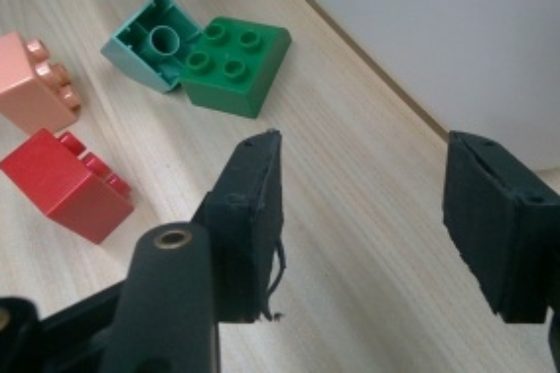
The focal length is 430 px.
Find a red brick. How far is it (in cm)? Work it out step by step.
Pixel: (66, 186)
Opposite edges: (27, 141), (114, 227)
Size in the image = sqrt((114 - 27)^2 + (227 - 141)^2) = 122 px
Actual size: about 4.2 cm
Distance = focal length * actual size / size in the image = 430 * 4.2 / 122 = 14.8 cm
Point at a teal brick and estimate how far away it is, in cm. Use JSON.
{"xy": [144, 48], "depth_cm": 18.9}
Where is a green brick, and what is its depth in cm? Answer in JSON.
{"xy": [235, 66], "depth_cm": 17.6}
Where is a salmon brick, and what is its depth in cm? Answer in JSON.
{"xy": [18, 81], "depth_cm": 16.3}
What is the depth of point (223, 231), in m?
0.070
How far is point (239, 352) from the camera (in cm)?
14.0
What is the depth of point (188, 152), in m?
0.179
